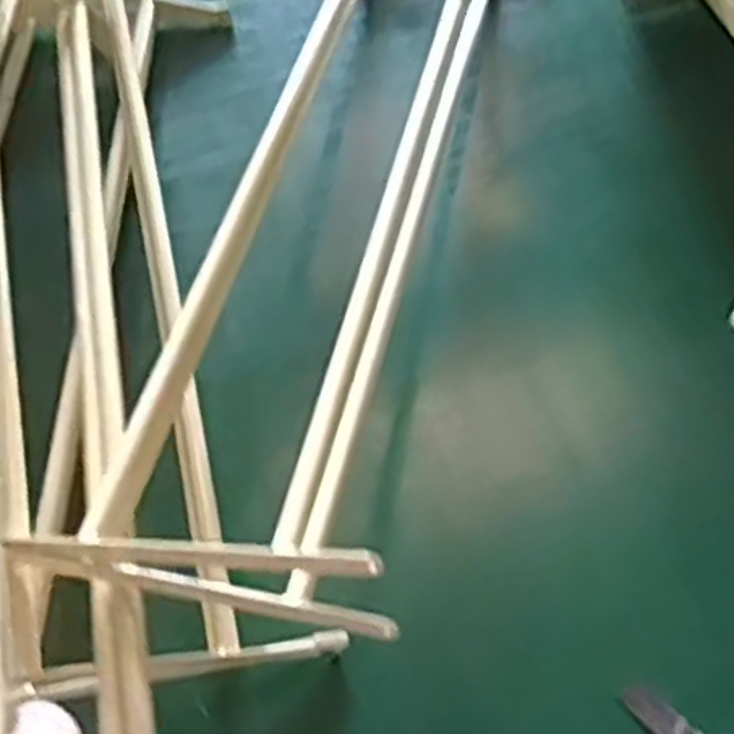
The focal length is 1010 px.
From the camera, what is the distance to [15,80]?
0.89 metres

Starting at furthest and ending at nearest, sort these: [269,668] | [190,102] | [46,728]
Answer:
[190,102] > [269,668] > [46,728]

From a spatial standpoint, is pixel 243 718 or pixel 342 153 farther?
pixel 342 153

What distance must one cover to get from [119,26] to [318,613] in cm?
54.7

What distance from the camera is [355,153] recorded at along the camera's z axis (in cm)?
92.0

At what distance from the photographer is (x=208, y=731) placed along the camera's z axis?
1.939ft

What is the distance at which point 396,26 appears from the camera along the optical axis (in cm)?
95.8

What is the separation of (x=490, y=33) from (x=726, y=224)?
27.8 centimetres

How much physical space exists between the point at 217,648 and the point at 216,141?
0.45m

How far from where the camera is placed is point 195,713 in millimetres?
596

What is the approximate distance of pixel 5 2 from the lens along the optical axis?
86.4 centimetres

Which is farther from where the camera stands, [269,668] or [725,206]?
[725,206]

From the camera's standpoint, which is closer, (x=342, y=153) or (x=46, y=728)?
(x=46, y=728)

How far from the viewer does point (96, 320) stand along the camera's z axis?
65.1 centimetres

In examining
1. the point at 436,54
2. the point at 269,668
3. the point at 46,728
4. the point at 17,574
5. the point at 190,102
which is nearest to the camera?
the point at 46,728

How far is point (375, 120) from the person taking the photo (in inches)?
36.12

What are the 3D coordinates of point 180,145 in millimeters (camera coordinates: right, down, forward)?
(-156, -186, 861)

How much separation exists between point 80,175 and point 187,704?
37.0 cm

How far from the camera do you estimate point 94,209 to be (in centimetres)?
70.0

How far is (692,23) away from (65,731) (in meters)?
0.82

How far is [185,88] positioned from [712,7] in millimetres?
479

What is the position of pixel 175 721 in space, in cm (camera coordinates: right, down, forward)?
(-11.2, 20.8, 59.5)

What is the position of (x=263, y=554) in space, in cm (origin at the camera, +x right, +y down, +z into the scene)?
(-4.9, 8.9, 47.9)
